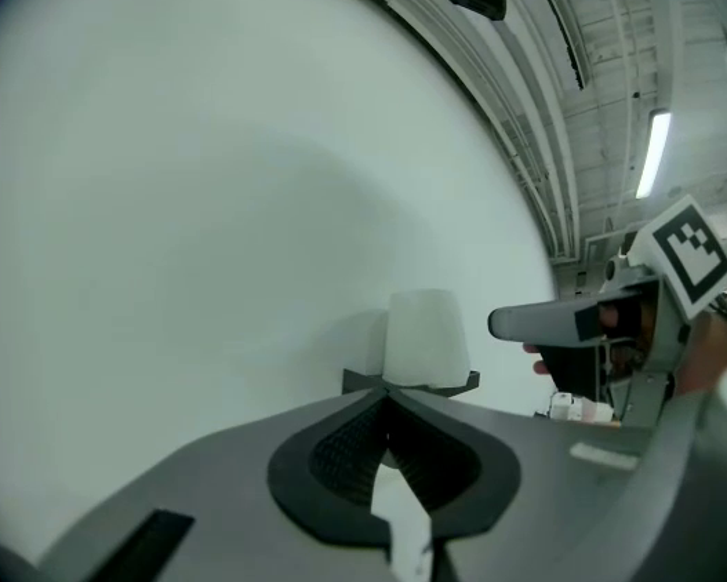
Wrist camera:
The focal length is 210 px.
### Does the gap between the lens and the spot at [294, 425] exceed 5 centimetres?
yes

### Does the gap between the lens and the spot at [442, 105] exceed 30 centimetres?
yes

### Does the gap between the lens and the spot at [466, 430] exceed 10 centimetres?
no

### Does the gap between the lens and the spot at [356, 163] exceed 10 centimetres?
yes

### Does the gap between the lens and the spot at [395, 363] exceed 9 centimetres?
yes

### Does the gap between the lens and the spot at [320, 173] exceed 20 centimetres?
yes

